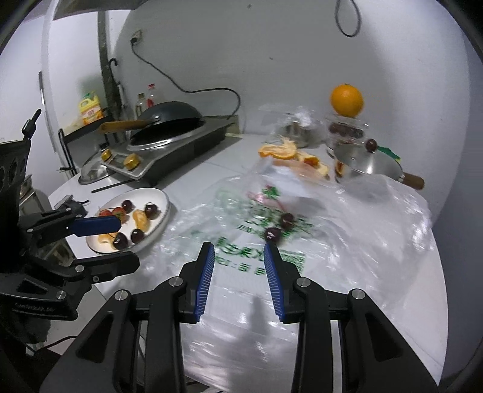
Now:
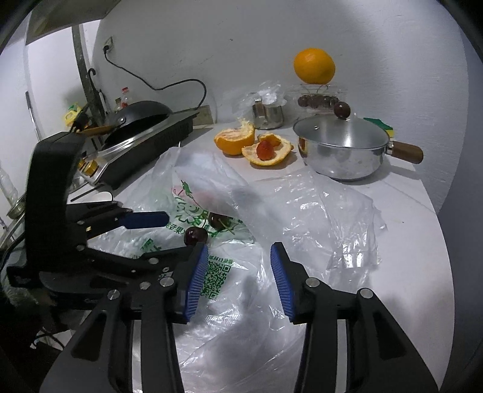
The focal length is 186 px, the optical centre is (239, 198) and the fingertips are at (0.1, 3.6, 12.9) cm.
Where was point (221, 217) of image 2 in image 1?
[293, 220]
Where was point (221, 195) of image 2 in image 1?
[303, 203]
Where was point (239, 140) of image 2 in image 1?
[286, 157]
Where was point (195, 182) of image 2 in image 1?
[283, 189]
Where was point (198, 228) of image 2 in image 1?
[275, 229]
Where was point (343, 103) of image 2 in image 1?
[373, 140]
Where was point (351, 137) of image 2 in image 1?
[373, 166]
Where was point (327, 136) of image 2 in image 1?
[357, 163]
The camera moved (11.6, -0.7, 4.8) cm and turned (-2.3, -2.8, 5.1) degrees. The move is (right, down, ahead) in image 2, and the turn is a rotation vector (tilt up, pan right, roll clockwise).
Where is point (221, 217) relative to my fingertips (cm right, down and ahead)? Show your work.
In image 1: (293, 220)
Lens distortion: small
Without the rotation = (293, 220) rotated by (2.3, 2.8, -5.1) degrees = (304, 207)
Parallax in x = 304 − 221 = 83 px
Pixels from centre = 304 − 239 = 65 px
Depth = (focal length × move right − pixels from centre × move ahead) ÷ parallax = (186 × 11.6 − 65 × 4.8) ÷ 83 = (2157.6 − 312) ÷ 83 = 1845.6 ÷ 83 = 22.2 cm
Right of the camera = (x − centre x) × depth ÷ focal length = (221 − 239) × 22.2 ÷ 186 = -2.1 cm
Down from the camera = (y − centre y) × depth ÷ focal length = (217 − 198) × 22.2 ÷ 186 = 2.3 cm
Offset = (right, down, depth) − fingertips = (-2.1, 2.3, 22.2) − (0.1, 3.6, 12.9) = (-2.2, -1.3, 9.3) cm
Is that point where the fingertips would close? no
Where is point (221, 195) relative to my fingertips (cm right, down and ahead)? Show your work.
In image 1: (303, 203)
Lens distortion: small
Without the rotation = (303, 203) rotated by (2.3, 2.8, -5.1) degrees = (313, 189)
Parallax in x = 313 − 221 = 92 px
Pixels from centre = 313 − 239 = 74 px
Depth = (focal length × move right − pixels from centre × move ahead) ÷ parallax = (186 × 11.6 − 74 × 4.8) ÷ 92 = (2157.6 − 355.2) ÷ 92 = 1802.4 ÷ 92 = 19.6 cm
Right of the camera = (x − centre x) × depth ÷ focal length = (221 − 239) × 19.6 ÷ 186 = -1.9 cm
Down from the camera = (y − centre y) × depth ÷ focal length = (195 − 198) × 19.6 ÷ 186 = -0.3 cm
Offset = (right, down, depth) − fingertips = (-1.9, -0.3, 19.6) − (0.1, 3.6, 12.9) = (-2.0, -3.9, 6.7) cm
Is that point where the fingertips would close? no
